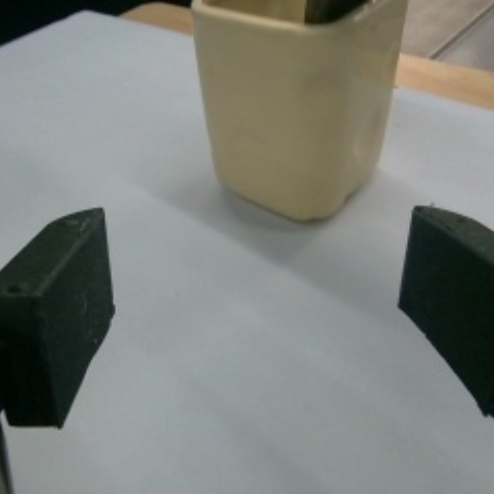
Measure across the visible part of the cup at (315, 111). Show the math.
True span ≈ 9.7 cm
Opposite edges: (204, 111), (387, 111)
Span in the image = 387 - 204 = 183 px
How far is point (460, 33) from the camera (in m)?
1.870
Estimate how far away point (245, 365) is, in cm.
20.0
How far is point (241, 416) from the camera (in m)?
0.184
